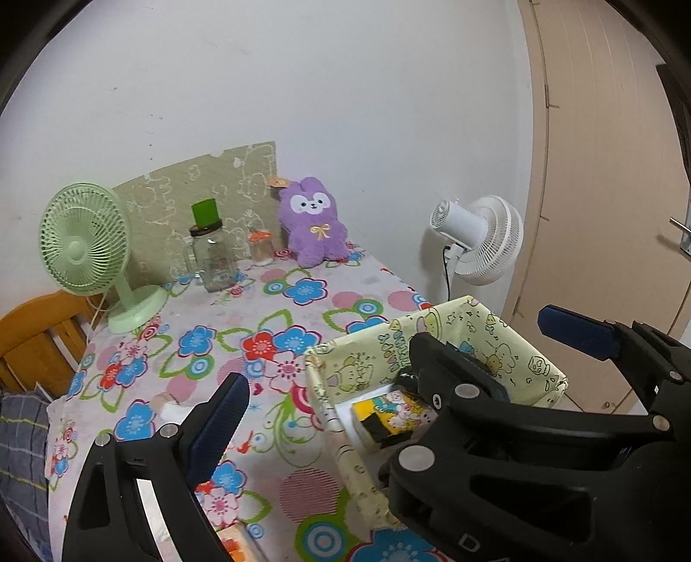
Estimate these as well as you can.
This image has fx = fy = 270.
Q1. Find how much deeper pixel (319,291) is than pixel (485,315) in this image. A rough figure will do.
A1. 23 cm.

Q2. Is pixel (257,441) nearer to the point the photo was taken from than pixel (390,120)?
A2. Yep.

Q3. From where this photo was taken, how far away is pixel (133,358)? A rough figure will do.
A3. 35 cm.

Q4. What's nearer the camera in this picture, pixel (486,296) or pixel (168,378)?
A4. Pixel (168,378).

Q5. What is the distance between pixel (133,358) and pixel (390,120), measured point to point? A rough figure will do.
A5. 82 cm.

